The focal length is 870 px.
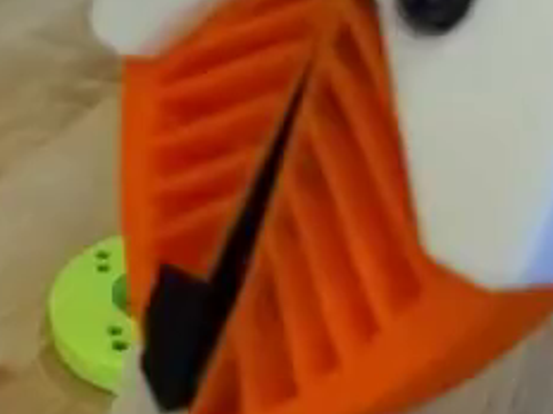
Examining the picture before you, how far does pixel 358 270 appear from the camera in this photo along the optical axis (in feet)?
0.412

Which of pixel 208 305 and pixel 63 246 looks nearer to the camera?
pixel 208 305

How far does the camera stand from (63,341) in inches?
14.10

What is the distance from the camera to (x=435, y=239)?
10.8 centimetres

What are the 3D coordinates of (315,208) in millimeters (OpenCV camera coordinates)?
(6, 0, 130)

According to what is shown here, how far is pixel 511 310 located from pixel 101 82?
478mm

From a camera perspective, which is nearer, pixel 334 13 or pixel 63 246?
pixel 334 13

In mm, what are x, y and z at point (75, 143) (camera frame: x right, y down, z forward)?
(-112, -35, 500)

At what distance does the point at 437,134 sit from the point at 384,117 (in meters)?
0.015

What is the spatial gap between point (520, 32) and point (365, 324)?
47 mm

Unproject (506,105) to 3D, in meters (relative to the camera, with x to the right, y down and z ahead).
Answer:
(0.028, -0.012, 0.102)

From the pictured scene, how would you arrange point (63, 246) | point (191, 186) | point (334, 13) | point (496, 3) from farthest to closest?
1. point (63, 246)
2. point (191, 186)
3. point (334, 13)
4. point (496, 3)

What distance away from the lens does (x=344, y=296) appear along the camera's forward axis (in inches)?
4.96

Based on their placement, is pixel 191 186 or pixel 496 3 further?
pixel 191 186

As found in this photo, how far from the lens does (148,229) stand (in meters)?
0.157

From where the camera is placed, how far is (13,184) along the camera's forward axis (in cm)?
46.5

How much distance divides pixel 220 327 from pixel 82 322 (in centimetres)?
22.3

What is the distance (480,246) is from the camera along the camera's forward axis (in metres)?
0.104

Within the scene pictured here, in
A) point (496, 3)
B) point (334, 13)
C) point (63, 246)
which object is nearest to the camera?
point (496, 3)

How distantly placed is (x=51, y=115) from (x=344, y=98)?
1.391 ft

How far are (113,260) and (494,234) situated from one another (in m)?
0.309

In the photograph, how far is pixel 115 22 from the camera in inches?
6.31

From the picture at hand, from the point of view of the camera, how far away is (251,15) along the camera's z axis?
0.144 metres
